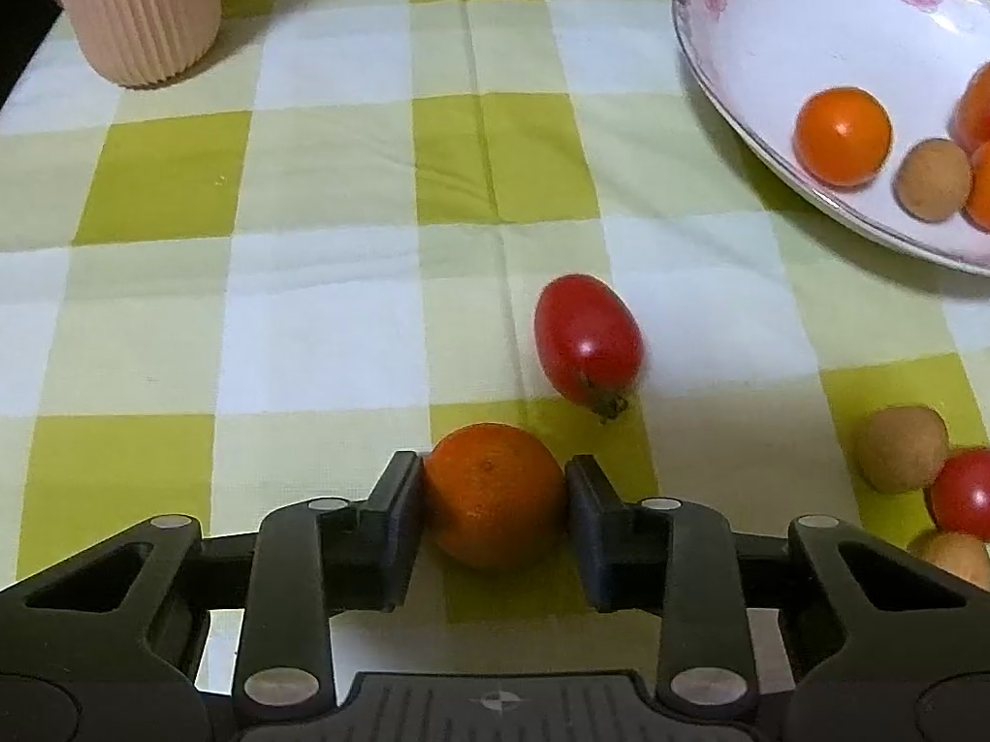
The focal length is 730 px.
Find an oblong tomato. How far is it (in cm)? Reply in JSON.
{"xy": [587, 341], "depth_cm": 17.3}
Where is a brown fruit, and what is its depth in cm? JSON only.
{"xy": [902, 448], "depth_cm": 16.5}
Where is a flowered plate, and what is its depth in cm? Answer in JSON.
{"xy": [745, 0], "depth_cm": 26.1}
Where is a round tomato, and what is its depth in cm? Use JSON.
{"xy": [977, 492], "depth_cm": 15.7}
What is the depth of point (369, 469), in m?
0.174
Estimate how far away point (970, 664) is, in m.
0.056
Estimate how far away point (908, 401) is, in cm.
19.3
